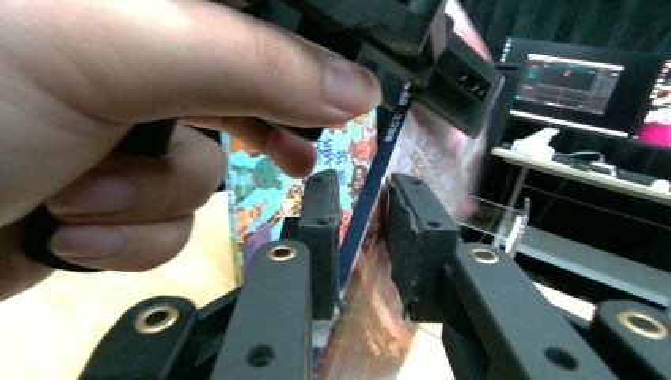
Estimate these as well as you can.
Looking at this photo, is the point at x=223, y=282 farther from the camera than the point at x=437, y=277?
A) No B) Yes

B

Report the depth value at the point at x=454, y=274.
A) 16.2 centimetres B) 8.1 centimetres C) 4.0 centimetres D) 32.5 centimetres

B

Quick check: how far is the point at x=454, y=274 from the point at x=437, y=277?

1.1 centimetres

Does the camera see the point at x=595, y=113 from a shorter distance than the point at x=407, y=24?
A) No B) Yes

A

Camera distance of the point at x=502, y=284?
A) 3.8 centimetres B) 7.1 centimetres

B

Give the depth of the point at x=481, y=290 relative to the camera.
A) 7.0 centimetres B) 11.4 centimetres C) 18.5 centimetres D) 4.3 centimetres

A

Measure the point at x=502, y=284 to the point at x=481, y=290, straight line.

0.5 centimetres

